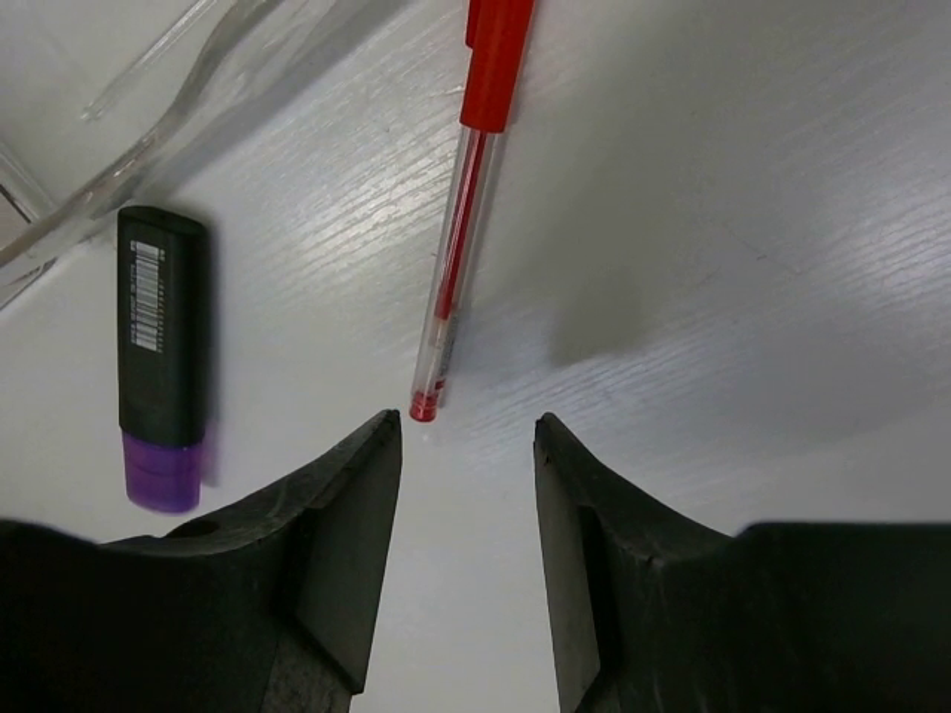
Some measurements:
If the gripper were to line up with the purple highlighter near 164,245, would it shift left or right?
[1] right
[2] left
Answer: [2] left
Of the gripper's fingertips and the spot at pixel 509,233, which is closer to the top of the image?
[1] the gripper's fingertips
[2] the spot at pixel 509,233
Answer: [2] the spot at pixel 509,233
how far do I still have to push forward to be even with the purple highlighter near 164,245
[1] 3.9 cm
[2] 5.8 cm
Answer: [1] 3.9 cm
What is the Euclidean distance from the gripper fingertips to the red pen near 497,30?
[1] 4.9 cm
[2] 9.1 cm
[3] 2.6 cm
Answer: [2] 9.1 cm
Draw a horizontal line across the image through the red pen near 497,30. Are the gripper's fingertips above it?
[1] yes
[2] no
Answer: [2] no
